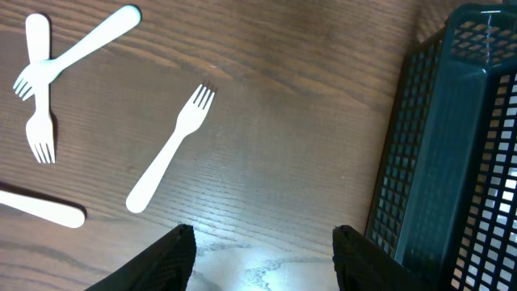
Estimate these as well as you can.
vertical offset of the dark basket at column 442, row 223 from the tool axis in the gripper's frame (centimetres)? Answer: down by 14.6 centimetres
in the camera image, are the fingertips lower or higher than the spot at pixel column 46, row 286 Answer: higher
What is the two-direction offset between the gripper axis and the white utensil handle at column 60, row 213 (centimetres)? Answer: left by 22.3 centimetres, then down by 12.3 centimetres
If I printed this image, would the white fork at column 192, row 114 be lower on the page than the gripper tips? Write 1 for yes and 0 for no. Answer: 0
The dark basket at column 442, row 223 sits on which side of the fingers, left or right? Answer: right
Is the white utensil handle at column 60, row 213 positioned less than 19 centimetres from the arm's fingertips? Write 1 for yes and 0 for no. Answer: 0
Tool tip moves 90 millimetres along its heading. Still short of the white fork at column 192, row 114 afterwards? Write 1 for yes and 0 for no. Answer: 1
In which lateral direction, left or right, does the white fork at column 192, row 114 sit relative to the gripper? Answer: left
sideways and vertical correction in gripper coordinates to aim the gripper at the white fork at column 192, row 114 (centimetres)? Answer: left by 7.5 centimetres, then down by 2.4 centimetres
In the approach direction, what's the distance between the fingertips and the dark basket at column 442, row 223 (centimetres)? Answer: 16.6 centimetres
